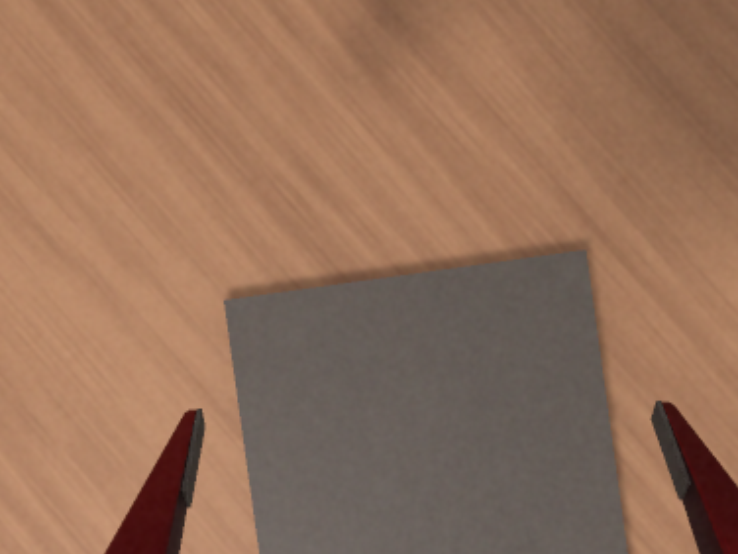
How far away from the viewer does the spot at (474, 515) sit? 200mm
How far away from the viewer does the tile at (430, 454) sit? 200mm
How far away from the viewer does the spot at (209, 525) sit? 206mm
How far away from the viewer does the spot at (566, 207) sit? 201mm
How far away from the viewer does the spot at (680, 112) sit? 200mm
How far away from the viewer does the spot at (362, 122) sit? 204mm
